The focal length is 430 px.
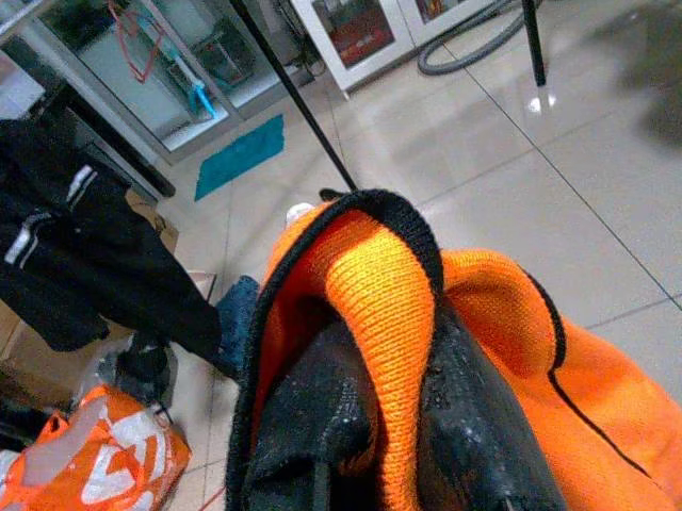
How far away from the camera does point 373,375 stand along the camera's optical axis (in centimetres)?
6.2

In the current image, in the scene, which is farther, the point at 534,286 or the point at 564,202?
the point at 564,202

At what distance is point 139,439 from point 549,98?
4.575 ft

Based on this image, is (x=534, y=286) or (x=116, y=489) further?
(x=116, y=489)

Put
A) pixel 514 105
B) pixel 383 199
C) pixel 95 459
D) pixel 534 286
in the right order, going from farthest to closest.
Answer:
pixel 514 105
pixel 95 459
pixel 534 286
pixel 383 199

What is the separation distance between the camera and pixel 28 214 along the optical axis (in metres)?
0.750

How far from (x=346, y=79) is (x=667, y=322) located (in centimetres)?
137.0

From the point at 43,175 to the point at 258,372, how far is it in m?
0.946

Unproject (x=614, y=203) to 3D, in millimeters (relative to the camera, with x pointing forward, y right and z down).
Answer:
(940, 602, -106)

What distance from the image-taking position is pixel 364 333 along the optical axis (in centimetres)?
6.4

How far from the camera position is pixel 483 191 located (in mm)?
1141

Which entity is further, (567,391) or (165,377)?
(165,377)

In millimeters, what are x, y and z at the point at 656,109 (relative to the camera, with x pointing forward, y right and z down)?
(1023, 756, -342)

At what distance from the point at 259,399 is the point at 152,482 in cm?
117.7

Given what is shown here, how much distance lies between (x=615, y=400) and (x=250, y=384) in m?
0.126

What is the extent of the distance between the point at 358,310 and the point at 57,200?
91.7 cm

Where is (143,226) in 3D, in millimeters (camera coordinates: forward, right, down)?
(960, -440, -58)

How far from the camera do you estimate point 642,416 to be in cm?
13.6

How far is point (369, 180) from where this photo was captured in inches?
55.14

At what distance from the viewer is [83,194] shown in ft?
2.818

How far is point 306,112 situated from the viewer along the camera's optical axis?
112.3cm

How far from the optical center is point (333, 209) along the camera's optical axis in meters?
0.069

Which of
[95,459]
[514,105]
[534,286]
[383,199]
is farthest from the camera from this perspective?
[514,105]
